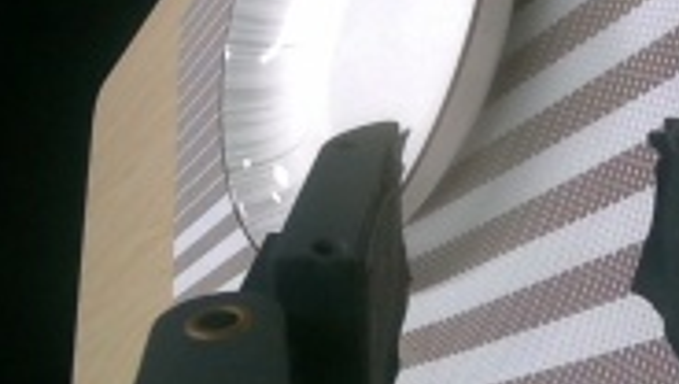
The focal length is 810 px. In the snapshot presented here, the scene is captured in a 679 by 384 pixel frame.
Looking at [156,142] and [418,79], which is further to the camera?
[156,142]

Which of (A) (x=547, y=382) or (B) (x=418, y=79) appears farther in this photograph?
(B) (x=418, y=79)

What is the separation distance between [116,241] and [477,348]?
0.406 metres

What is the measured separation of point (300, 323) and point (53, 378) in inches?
59.23

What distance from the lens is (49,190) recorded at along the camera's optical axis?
1.500m

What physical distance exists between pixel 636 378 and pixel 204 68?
0.351 metres

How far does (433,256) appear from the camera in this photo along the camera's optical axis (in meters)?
0.260

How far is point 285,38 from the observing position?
0.341m

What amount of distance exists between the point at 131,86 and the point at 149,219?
0.136 m

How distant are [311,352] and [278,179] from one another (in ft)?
0.810

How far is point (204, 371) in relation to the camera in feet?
0.218

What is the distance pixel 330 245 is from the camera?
3.04 inches

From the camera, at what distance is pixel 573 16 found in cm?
21.3

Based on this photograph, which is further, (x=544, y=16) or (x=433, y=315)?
(x=433, y=315)

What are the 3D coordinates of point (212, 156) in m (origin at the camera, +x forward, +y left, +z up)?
(0.447, 0.067, 0.020)

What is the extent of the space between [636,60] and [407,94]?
0.103m

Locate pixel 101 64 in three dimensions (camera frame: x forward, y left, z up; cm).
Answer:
(155.7, 43.6, 24.0)

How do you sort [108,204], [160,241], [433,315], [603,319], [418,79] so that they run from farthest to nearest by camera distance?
[108,204]
[160,241]
[418,79]
[433,315]
[603,319]

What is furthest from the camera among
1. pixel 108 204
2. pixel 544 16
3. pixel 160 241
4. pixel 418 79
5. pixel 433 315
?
pixel 108 204

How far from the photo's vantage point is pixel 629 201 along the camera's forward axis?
19.0 cm

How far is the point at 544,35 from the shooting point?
22.2 cm

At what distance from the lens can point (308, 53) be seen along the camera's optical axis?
33.3 cm

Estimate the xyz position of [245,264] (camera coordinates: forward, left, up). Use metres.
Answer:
(0.391, 0.042, -0.033)
